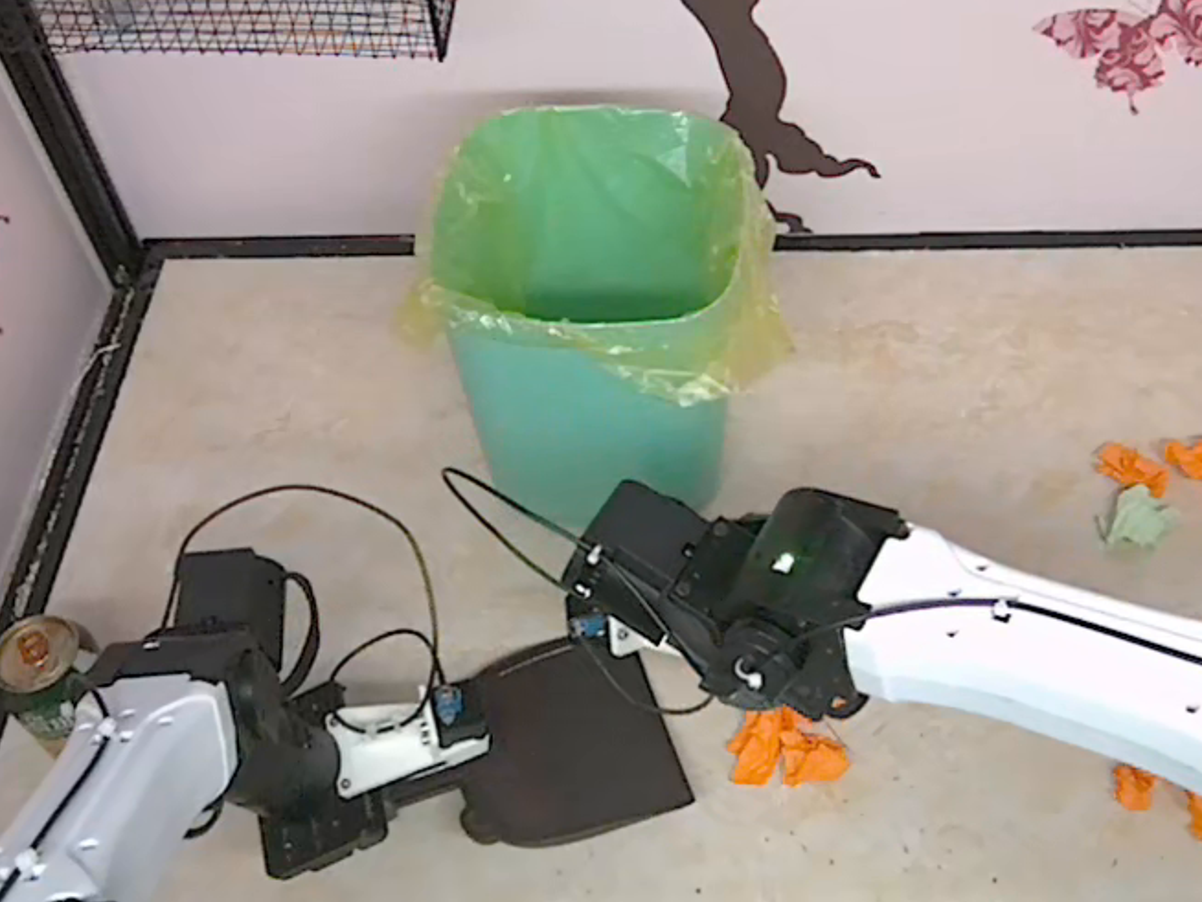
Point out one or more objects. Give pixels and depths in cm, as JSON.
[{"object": "orange scrap", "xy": [1129, 469], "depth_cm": 106.3}, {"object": "green scrap right side", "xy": [1138, 518], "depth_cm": 103.0}]
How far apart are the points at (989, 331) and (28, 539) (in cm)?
83.0
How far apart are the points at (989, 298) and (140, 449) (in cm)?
74.0
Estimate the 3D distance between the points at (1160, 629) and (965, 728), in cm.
45.2
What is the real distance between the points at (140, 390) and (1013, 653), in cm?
86.9
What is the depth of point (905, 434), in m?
1.135
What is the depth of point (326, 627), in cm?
78.2
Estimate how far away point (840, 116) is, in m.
1.195
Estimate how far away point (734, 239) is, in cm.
88.1
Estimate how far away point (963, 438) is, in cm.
110.9
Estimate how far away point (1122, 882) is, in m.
0.877
